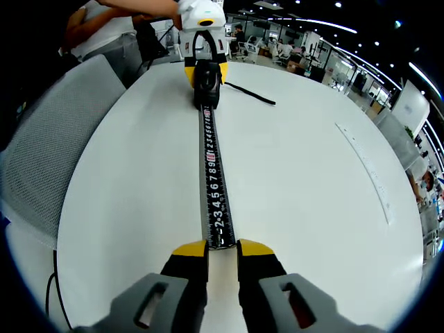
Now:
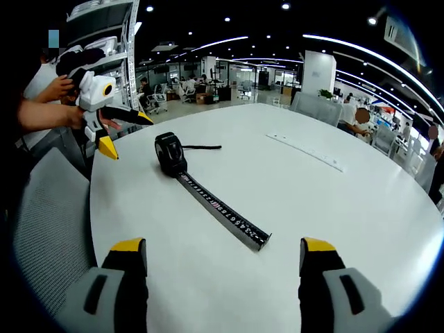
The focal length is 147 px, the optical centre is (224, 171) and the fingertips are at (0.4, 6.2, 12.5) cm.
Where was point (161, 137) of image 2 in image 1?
[202, 61]
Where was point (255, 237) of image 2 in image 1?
[219, 230]
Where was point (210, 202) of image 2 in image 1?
[207, 151]
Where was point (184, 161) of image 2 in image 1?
[216, 96]
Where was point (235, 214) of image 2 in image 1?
[221, 183]
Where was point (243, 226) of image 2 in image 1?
[218, 205]
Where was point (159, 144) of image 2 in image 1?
[197, 68]
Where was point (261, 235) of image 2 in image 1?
[227, 233]
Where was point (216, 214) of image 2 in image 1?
[202, 169]
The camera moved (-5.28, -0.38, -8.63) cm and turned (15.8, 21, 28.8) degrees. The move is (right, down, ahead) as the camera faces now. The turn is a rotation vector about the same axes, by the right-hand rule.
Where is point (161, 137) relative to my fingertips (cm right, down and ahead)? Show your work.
In image 1: (202, 61)
Lens distortion: too large to triangulate
Depth by eye ≈ 28.7 cm
Right of the camera ≈ -13.4 cm
Down from the camera ≈ -7.1 cm
From the fingertips = (right, down, depth) − fingertips = (-13.4, -7.1, 28.7) − (0.4, 6.2, 12.5) = (-13.8, -13.3, 16.2) cm
Is that point where the fingertips would close? no
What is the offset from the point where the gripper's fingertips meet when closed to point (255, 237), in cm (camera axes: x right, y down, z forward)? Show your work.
In image 1: (219, 230)
Lens distortion: small
With the camera's turn undone = (219, 230) rotated by (-15.8, -21, -28.8) degrees = (207, 296)
Shift in y = 296 − 237 = 59 px
Pixels from centre = 296 − 171 = 125 px
Depth = (focal length × move down − pixels from centre × move ahead) ÷ shift = (147 × (-0.38) − 125 × (-8.63)) ÷ 59 = (-55.86 − (-1078.75)) ÷ 59 = 1022.89 ÷ 59 = 17.3 cm
Right of the camera ≈ 4.0 cm
Down from the camera ≈ 8.5 cm
From the fingertips = (right, down, depth) − fingertips = (4.0, 8.5, 17.3) − (0.4, 6.2, 12.5) = (3.6, 2.3, 4.8) cm
Is that point where the fingertips would close? no
